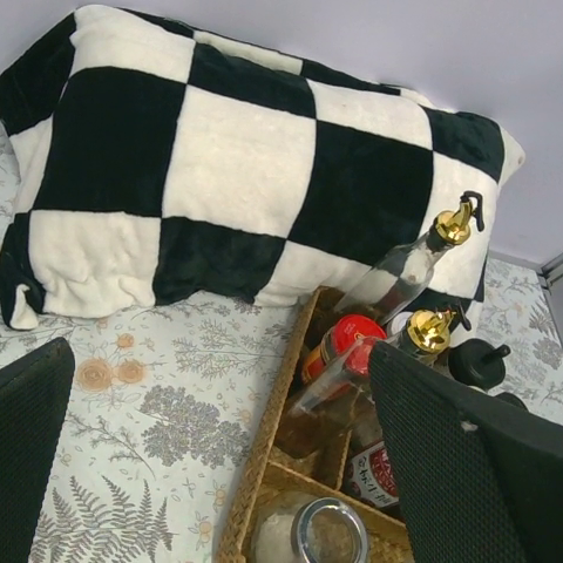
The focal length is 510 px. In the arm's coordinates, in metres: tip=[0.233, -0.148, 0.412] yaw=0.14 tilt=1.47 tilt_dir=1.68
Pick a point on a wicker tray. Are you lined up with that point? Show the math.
Wicker tray: at (277, 474)
Where the gripper would land if lowered straight down: (97, 537)
Error right in the picture ≈ 0.169 m
Error up in the picture ≈ 0.061 m
Picture right, in the arm's axes = (cos(yaw), sin(yaw)) = (cos(0.14), sin(0.14)) = (0.990, 0.140)
Picture up, in the arm's axes = (-sin(yaw), cos(yaw)) = (-0.140, 0.990)
Move = error right * picture right + error up * picture up = 0.169 * (0.990, 0.140) + 0.061 * (-0.140, 0.990) = (0.159, 0.084) m
Goal = tip + move = (0.233, -0.148) + (0.159, 0.084) = (0.392, -0.064) m
Distance to move = sqrt(0.159^2 + 0.084^2) = 0.180 m
Lined up (within 0.02 m)? 0.180 >= 0.02, so no
